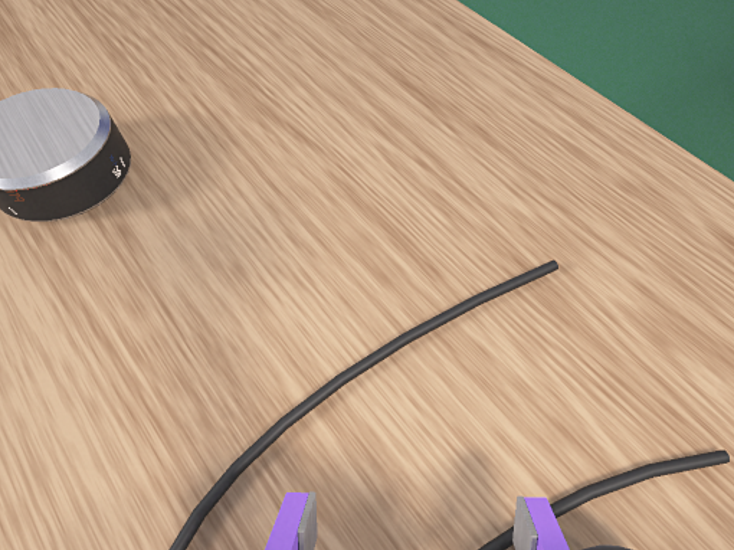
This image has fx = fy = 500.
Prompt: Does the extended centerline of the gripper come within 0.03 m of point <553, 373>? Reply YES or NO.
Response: NO.

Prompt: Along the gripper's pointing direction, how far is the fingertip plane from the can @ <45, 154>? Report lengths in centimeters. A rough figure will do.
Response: Approx. 14 cm.

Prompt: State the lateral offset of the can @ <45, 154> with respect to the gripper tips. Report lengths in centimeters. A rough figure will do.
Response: 21 cm left.

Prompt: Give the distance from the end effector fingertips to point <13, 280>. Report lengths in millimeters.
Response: Approx. 266 mm.

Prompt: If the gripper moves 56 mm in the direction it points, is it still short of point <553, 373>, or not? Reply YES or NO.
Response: YES.

